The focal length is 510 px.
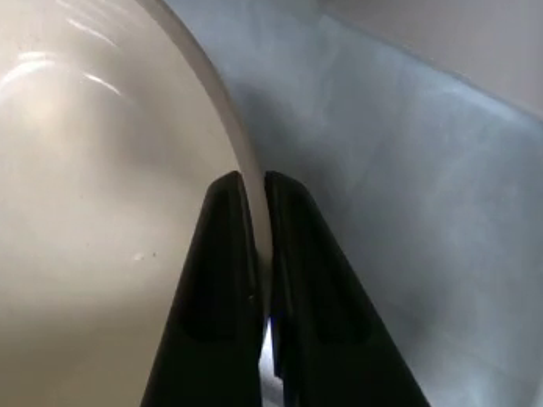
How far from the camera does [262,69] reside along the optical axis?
0.629 meters

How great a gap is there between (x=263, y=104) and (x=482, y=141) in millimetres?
255

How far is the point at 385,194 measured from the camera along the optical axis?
24.78 inches

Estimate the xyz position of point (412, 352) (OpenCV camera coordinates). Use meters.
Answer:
(0.168, 0.180, 0.643)

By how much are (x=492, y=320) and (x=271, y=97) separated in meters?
0.369

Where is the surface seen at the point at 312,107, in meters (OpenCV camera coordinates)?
(0.047, -0.116, 0.627)

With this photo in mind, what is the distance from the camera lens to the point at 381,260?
63.8 centimetres

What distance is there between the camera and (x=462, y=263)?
24.73 inches

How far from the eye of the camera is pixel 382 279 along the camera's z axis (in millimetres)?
640

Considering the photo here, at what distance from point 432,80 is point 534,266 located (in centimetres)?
24.3

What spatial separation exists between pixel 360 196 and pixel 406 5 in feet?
0.739

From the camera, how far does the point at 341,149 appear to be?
0.629 m

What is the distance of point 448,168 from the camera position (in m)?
0.619

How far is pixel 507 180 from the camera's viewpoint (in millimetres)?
614

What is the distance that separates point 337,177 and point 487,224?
0.178m

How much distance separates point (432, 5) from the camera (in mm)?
491

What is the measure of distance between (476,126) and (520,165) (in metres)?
0.065

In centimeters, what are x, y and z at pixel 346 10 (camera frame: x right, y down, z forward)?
(7.1, -18.5, 50.0)
